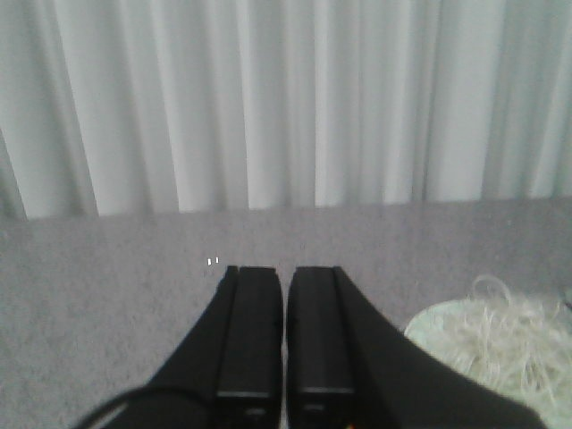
Can you tell how far the spot at [406, 209] is from the camera? Somewhere near 31.3 in.
Give me the direct distance from the spot at [249, 96] to the spot at [406, 209]. Roughly 13.5 in.
I'm wondering how far the spot at [438, 139] is from the spot at [222, 147]. That's roughly 15.5 in.
At what distance from the camera does the spot at [222, 147] appear? The camera is 31.8 in from the spot at [222, 147].
Guess how far the spot at [401, 153] is from the lens. 30.7 in, roughly.
What distance separates the spot at [438, 139] from the camera? I'd say 31.4 in.
I need to know if the spot at [463, 409] is closer than 5 in to the camera. yep
Estimate how far from the lens the spot at [249, 96] is. About 29.2 in.
